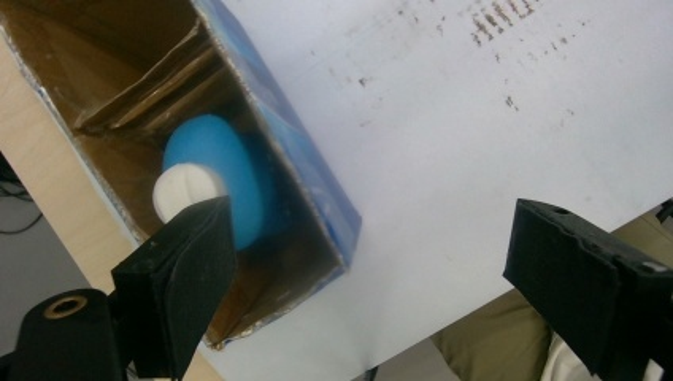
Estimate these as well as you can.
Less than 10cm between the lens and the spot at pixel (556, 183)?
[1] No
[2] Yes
1

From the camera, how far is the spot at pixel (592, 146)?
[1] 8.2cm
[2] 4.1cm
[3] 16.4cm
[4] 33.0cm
4

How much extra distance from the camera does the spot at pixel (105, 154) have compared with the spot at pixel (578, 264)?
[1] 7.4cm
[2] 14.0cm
2

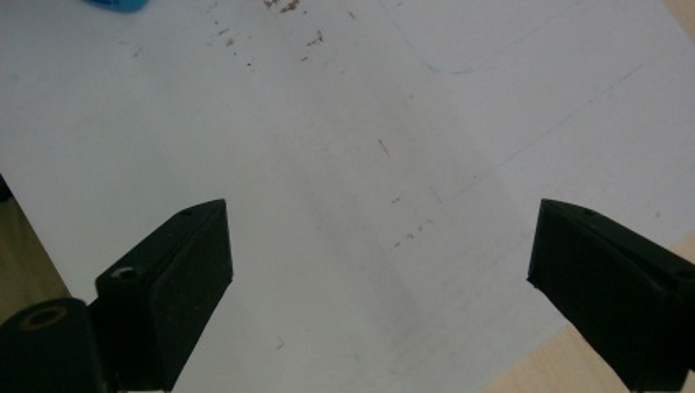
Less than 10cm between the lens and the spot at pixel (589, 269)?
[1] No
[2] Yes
2

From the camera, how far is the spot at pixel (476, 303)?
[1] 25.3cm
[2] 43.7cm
1

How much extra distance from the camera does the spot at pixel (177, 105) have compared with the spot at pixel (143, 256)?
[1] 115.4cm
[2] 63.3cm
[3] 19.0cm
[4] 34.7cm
3

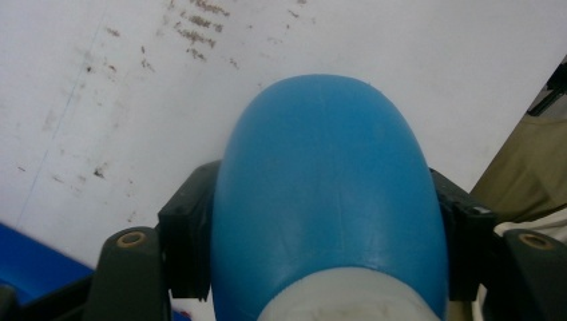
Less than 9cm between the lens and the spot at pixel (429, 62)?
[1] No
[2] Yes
1

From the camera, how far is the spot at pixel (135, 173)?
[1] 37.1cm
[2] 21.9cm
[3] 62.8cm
2

